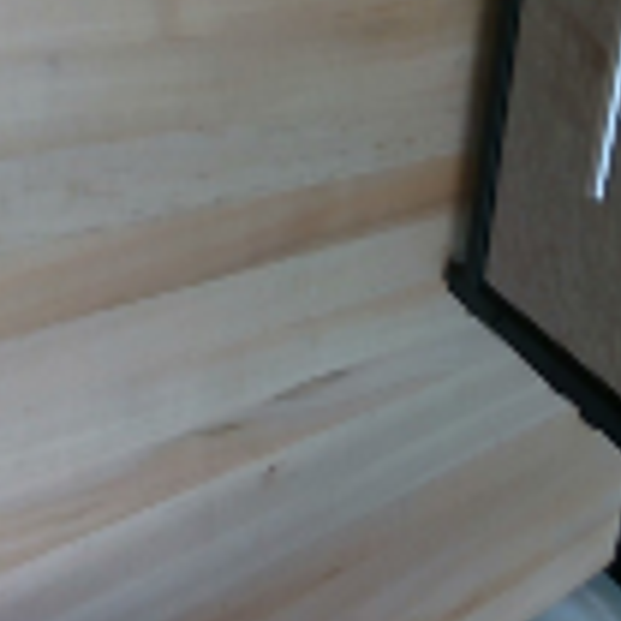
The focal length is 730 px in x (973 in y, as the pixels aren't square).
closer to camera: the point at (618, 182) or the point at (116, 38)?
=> Looks like the point at (116, 38).
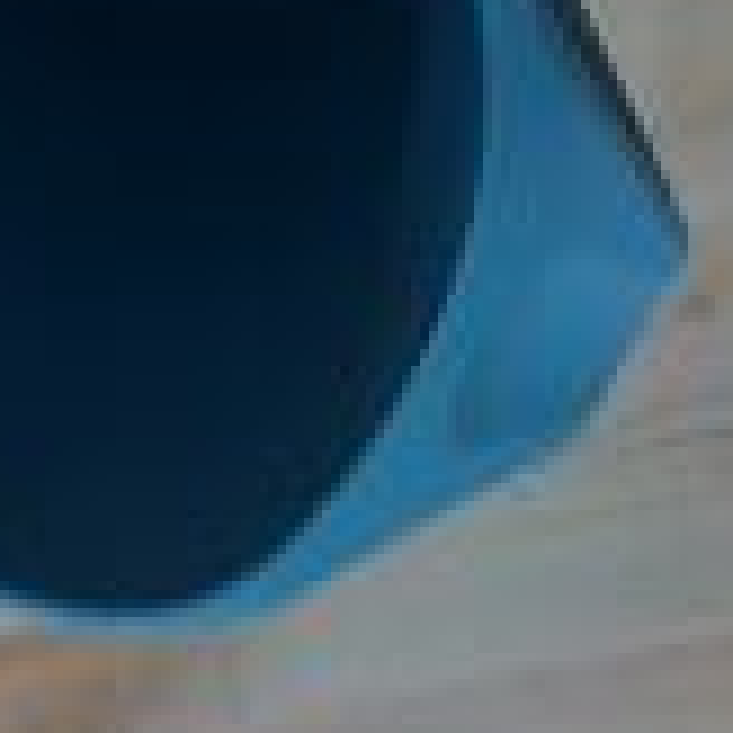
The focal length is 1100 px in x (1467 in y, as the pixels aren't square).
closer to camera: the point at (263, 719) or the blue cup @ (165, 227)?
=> Looks like the blue cup @ (165, 227).
